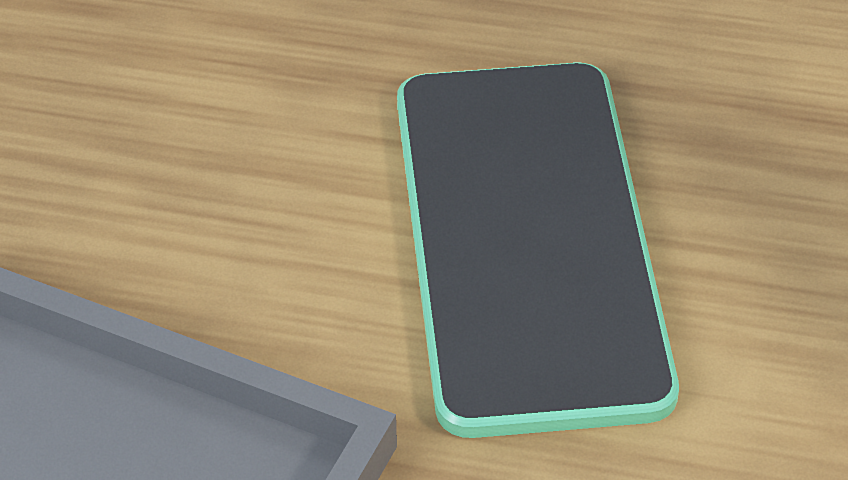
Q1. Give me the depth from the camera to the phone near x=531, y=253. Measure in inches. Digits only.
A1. 22.8

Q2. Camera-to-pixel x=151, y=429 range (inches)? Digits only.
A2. 21.4

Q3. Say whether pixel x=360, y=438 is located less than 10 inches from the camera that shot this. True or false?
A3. false

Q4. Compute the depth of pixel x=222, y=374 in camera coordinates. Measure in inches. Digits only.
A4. 21.3

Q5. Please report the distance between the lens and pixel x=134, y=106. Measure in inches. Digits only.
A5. 24.9

